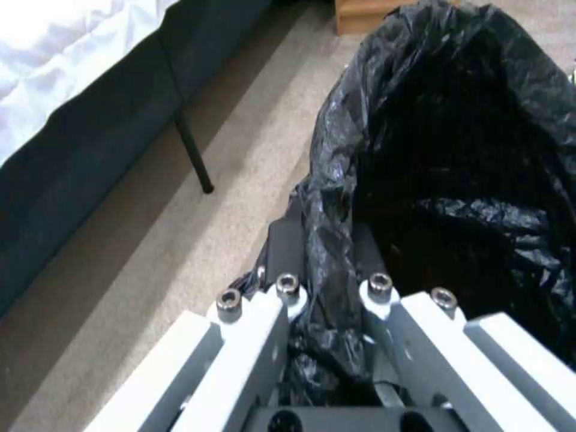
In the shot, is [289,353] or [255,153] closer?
[289,353]

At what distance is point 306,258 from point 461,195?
139mm

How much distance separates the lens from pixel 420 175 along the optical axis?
0.19 meters

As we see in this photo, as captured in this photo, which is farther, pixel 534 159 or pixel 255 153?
pixel 255 153

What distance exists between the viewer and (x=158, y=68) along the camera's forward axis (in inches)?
21.50

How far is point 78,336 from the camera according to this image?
594mm

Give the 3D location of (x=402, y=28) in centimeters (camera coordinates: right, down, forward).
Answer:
(5.3, -6.5, 13.5)

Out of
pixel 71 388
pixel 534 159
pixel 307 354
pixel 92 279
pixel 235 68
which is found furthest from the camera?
pixel 235 68

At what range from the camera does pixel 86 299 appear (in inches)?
25.39

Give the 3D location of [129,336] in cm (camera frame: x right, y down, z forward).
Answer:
(-30.9, 17.8, 56.8)

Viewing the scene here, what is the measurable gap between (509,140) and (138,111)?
54.3 centimetres

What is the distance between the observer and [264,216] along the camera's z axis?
0.67 metres

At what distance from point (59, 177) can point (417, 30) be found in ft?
1.59

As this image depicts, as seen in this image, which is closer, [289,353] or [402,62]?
[289,353]

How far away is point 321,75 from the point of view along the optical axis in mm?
966

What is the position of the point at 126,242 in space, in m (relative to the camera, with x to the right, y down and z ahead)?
(-0.399, 0.051, 0.722)

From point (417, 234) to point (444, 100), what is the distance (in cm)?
7.0

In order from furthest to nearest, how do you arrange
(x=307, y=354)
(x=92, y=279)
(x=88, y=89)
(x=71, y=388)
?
1. (x=92, y=279)
2. (x=71, y=388)
3. (x=88, y=89)
4. (x=307, y=354)

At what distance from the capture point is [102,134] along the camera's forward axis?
469mm

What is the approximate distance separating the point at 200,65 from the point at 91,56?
27.0 centimetres

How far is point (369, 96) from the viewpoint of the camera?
4.87 inches

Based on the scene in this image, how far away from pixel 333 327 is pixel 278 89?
3.105 ft

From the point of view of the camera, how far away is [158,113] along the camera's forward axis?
566 millimetres
